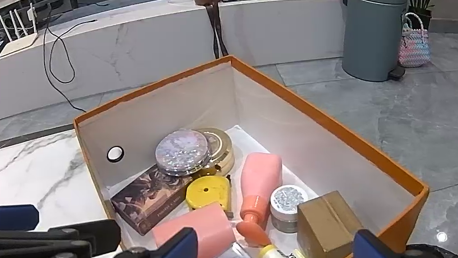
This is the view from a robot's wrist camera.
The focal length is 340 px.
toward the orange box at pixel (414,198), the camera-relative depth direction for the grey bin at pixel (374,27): closer
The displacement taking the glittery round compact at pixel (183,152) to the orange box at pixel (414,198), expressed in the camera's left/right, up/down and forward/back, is 0.227 meters to the right, 0.038 meters down and 0.131 meters back.
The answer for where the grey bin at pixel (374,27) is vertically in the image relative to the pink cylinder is up.
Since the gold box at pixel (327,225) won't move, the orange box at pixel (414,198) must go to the left in the image to meet it.
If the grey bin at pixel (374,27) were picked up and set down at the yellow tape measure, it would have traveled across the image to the left.
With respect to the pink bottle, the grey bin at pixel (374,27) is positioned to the right in the frame.
